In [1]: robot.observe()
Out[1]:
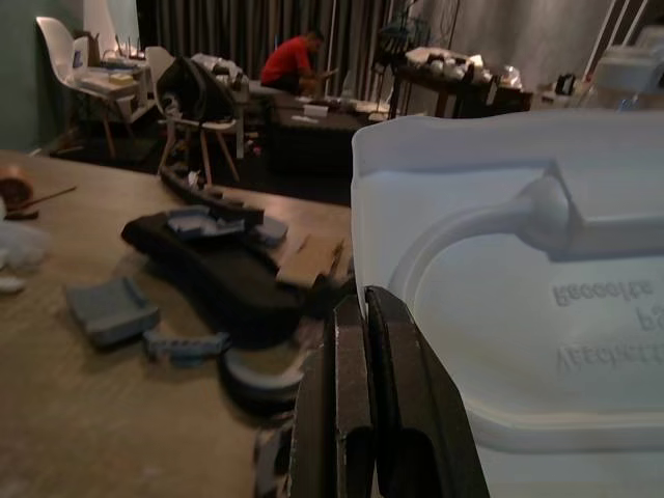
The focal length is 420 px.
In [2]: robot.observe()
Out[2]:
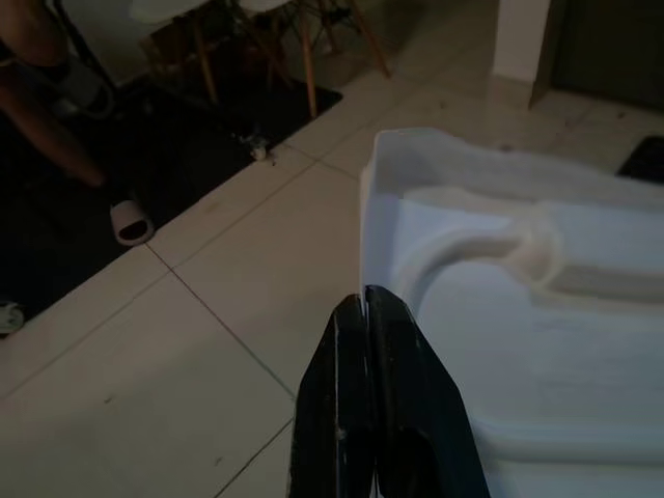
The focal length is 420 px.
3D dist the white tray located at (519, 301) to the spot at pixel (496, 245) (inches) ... 0.9
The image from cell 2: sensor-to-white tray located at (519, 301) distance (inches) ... 5.1
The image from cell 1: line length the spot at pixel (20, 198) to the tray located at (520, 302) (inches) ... 21.2
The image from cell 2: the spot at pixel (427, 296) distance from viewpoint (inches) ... 5.1
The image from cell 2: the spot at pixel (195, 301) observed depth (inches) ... 40.3
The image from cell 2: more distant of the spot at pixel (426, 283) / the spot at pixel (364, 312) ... spot at pixel (426, 283)
